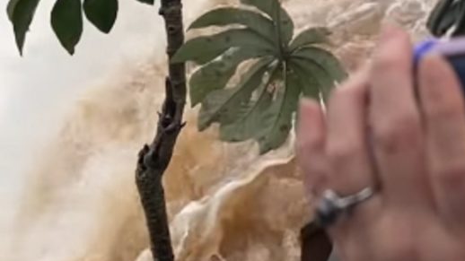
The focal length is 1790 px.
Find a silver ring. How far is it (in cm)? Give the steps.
Pixel: (339, 205)
Opposite edges: (314, 220), (375, 189)
Apparent size = sqrt((375 - 314)^2 + (220 - 189)^2) = 68 px
Physical size: about 2.9 cm
Distance from the camera = focal length * physical size / apparent size = 1790 * 2.9 / 68 = 76.3 cm
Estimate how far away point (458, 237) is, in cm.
76.3
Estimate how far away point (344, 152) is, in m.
0.759
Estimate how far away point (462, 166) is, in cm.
74.1
